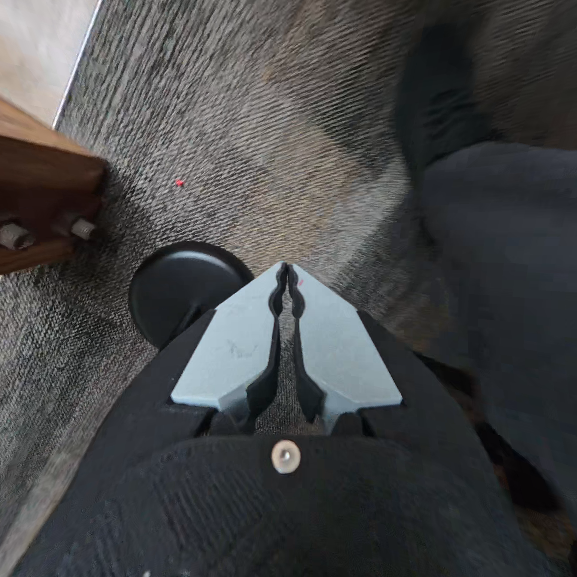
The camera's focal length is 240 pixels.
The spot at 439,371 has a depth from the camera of 37.6 cm.
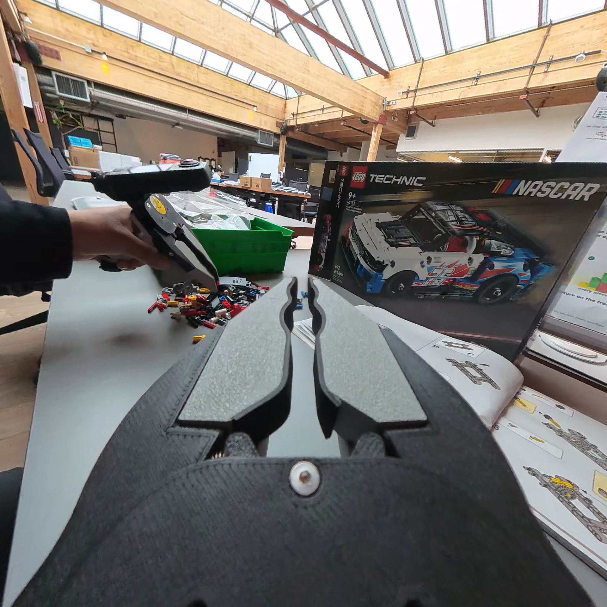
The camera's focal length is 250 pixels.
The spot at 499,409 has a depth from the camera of 27.1 cm.
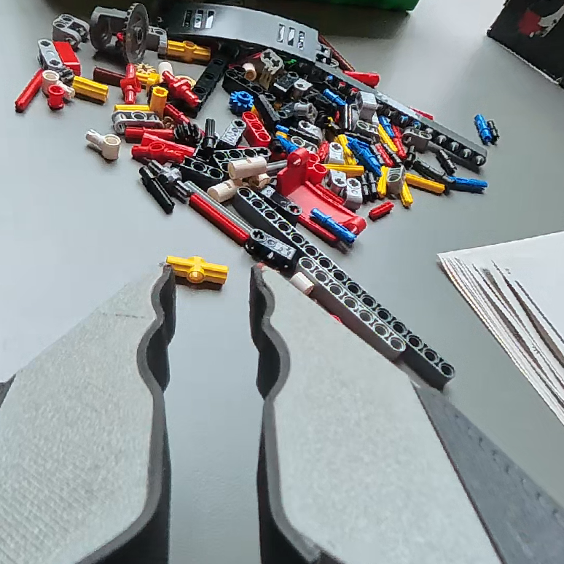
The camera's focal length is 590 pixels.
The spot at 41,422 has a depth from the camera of 8.2 cm.
